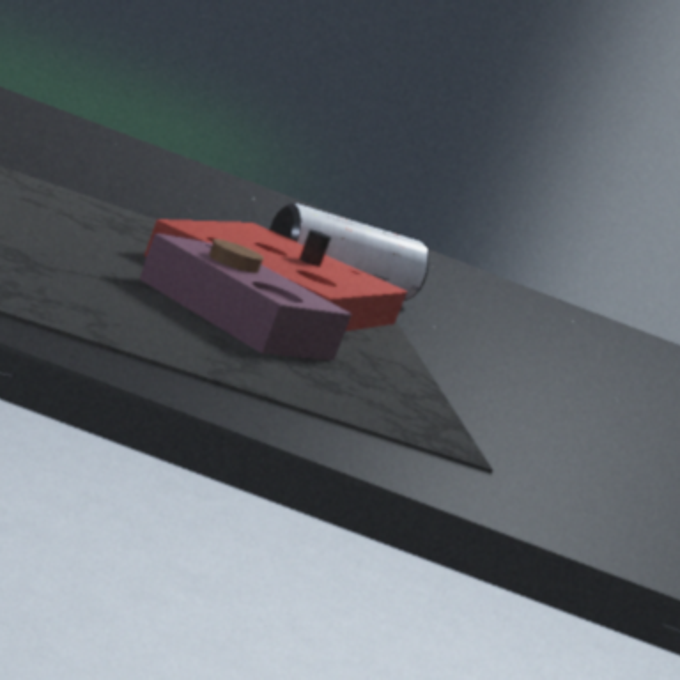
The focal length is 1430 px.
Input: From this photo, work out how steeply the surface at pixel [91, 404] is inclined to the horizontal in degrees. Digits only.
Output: 90
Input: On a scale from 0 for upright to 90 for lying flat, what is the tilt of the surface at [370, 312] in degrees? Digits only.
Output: 0
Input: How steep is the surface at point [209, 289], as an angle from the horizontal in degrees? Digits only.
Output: 90
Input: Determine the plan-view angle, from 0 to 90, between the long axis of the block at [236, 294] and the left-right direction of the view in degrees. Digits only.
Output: 42
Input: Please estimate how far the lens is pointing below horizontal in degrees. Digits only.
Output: 11
